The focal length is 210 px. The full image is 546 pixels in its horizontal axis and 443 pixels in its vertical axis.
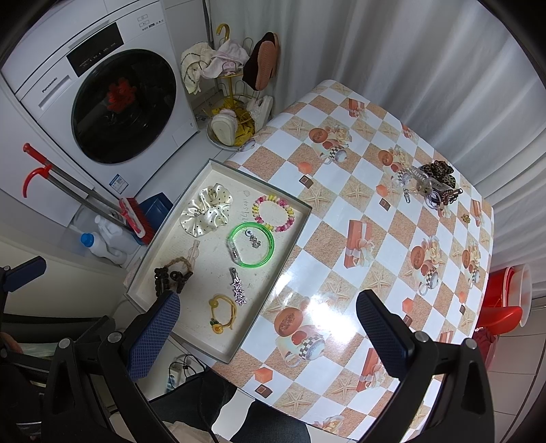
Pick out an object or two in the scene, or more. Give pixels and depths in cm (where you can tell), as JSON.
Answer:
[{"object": "coloured bead bracelet", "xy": [273, 213]}, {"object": "checked tablecloth", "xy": [374, 218], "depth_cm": 38.6}, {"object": "yellow cord bracelet", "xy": [224, 314]}, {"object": "black hair clip", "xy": [163, 273], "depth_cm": 32.2}, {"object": "cream dotted scrunchie", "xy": [206, 210], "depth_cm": 35.1}, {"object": "shallow white tray", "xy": [163, 238], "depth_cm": 34.8}]

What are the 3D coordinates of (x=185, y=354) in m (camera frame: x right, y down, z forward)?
(-0.368, 0.551, 0.778)

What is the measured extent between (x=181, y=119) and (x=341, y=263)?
1.017m

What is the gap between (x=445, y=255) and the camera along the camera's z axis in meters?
0.367

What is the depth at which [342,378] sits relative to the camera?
0.295 meters

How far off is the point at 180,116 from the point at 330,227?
94.6cm

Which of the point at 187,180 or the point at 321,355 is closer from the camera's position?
the point at 321,355

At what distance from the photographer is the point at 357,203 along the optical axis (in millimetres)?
394

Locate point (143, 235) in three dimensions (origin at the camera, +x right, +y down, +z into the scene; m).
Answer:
(-0.510, 0.011, 0.754)

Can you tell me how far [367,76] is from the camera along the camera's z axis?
0.529 meters

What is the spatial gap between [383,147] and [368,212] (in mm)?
206

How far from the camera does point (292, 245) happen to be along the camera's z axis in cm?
36.1

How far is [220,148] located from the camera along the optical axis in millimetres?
1094

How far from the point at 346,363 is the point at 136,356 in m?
0.360

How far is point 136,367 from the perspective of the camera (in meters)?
0.060

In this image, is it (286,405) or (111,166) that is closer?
(286,405)

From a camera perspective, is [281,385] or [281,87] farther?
[281,87]

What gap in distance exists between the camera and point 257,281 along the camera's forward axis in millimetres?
340
